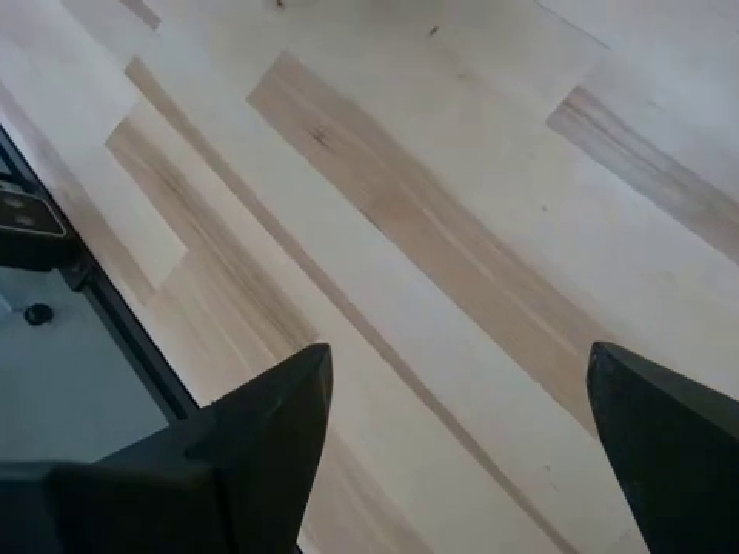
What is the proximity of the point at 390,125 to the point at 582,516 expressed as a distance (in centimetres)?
20.4

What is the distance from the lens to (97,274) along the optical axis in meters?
0.341

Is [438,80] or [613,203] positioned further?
[438,80]

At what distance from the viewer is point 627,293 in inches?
7.97

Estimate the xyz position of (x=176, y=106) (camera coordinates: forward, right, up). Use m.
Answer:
(0.331, -0.123, 0.109)

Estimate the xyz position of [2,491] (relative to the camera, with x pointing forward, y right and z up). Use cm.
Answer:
(3.9, -2.7, -1.6)

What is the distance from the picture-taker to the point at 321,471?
10.00 inches

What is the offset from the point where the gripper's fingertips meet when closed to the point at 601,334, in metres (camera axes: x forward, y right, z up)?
(0.097, 0.079, -0.006)

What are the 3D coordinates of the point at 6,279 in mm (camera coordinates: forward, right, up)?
(2052, -1404, -9)

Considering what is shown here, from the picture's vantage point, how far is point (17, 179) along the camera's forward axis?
0.390m

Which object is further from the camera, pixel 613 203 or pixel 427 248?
pixel 427 248

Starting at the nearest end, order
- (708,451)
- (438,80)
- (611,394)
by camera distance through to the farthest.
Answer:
1. (708,451)
2. (611,394)
3. (438,80)

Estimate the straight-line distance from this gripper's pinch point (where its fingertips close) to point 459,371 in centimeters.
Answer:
12.6

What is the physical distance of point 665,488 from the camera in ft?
0.242

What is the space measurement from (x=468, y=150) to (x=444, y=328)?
0.087 m

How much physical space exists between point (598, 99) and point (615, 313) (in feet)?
0.316

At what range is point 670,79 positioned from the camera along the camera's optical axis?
0.674ft

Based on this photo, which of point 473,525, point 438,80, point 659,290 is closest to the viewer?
point 659,290

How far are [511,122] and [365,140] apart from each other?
0.077 metres

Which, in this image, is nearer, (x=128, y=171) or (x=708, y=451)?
(x=708, y=451)

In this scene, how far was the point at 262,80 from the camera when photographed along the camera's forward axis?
0.996 feet

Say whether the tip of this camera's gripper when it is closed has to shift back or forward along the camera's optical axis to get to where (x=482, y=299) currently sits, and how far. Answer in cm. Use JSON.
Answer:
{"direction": "forward", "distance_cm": 12.1}

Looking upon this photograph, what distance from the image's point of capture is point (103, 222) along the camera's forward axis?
346mm

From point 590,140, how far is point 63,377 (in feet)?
6.564

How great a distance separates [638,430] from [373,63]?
0.241 metres

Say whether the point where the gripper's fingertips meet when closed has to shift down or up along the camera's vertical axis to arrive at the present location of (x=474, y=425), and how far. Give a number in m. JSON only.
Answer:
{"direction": "down", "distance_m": 0.048}

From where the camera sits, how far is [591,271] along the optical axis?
210 mm
